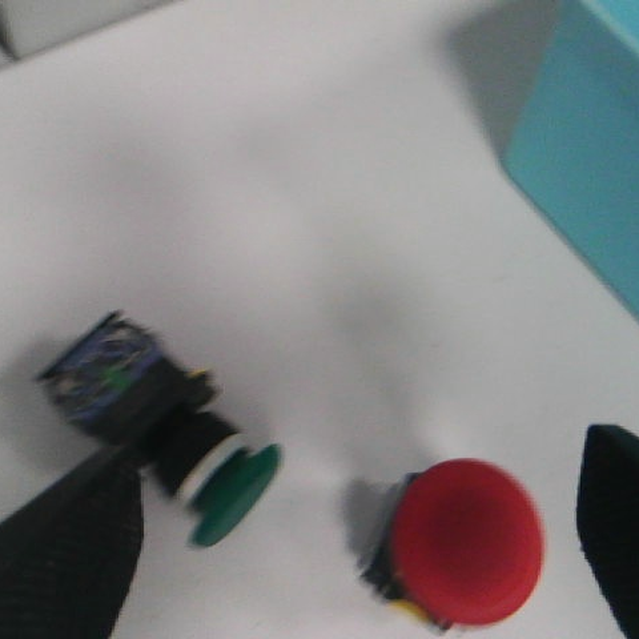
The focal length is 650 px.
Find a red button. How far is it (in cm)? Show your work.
Location: (465, 533)
Opposite edges: (390, 542), (542, 542)
Size in the image = 542 − 390 = 152 px
True size ≈ 3.9 cm
Distance = focal length × true size / size in the image = 650 × 3.9 / 152 = 16.7 cm
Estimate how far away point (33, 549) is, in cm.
7.5
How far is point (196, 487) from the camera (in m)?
0.202
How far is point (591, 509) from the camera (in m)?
0.102
